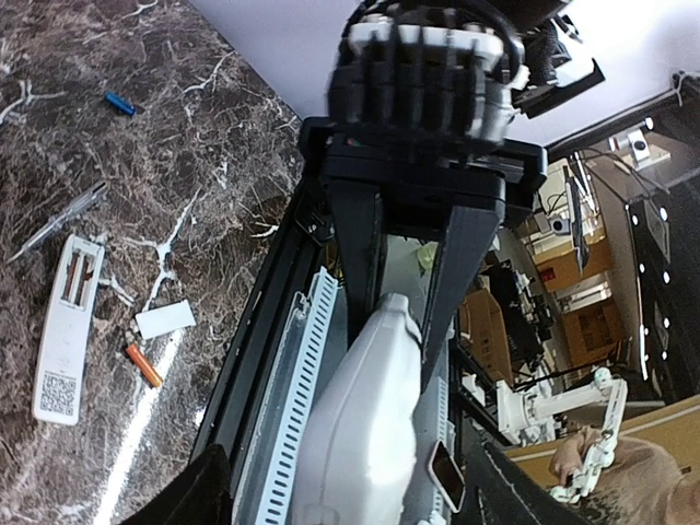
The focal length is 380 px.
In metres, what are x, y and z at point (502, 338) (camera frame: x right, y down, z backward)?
(0.978, 0.449, -2.093)

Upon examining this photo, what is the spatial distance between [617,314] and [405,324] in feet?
17.548

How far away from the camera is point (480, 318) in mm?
2230

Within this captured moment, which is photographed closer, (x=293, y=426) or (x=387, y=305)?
(x=387, y=305)

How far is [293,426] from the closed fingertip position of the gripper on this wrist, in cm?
33.0

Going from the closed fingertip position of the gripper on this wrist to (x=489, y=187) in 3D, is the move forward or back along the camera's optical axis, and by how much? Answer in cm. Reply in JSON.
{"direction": "forward", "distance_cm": 3.5}

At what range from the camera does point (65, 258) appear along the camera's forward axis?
24.2 cm

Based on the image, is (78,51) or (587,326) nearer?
(78,51)

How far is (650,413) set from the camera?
1.416 meters

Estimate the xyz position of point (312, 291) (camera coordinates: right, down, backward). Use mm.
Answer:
(-38, 37, -509)

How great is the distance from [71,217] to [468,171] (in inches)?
12.43

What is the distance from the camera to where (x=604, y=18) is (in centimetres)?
46.0

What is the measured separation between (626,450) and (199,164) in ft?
3.866

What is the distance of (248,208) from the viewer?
0.471m

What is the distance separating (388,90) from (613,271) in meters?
5.340

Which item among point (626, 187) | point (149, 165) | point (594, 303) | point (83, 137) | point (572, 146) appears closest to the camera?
point (83, 137)

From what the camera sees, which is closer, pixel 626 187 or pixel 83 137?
pixel 83 137

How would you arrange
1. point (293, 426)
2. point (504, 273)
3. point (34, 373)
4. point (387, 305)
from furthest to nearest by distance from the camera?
point (504, 273) → point (293, 426) → point (34, 373) → point (387, 305)

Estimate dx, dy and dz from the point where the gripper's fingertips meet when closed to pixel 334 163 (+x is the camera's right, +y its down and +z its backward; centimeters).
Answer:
(-0.5, -9.2, -4.6)

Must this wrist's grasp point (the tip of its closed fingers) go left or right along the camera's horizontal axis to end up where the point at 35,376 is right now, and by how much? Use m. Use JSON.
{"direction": "left", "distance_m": 0.226}

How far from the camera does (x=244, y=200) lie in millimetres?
469

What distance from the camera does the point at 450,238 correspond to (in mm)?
131

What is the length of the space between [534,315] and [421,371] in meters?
4.166

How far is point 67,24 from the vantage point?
30.4 centimetres

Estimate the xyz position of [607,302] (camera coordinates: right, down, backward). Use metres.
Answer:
(3.527, 0.507, -4.077)

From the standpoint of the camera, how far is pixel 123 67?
365 millimetres

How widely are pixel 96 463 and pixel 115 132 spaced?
1.055 feet
